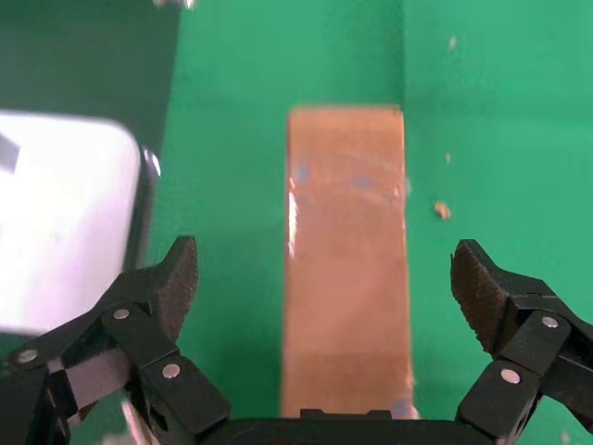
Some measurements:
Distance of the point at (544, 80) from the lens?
404 mm
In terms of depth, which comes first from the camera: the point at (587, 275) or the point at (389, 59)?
the point at (587, 275)
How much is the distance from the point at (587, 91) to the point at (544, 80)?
42 mm
